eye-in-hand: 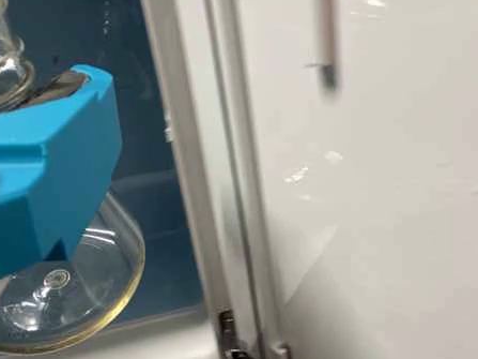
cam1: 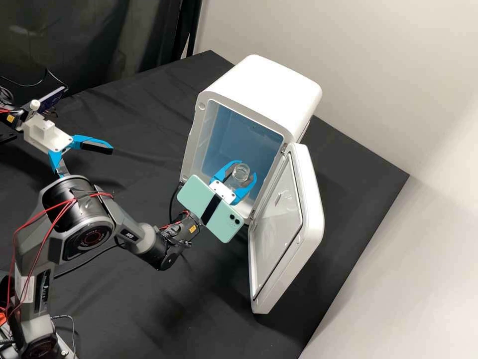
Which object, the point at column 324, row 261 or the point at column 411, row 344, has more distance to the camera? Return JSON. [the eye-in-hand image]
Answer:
{"estimate": "point at column 324, row 261"}
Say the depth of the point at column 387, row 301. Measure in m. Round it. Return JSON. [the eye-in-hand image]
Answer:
{"estimate_m": 0.16}
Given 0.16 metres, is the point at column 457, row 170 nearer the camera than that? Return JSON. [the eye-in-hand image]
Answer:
{"estimate": true}
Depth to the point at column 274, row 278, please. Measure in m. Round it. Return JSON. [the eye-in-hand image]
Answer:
{"estimate_m": 0.22}
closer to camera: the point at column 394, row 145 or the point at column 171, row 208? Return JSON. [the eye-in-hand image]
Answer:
{"estimate": "point at column 394, row 145"}
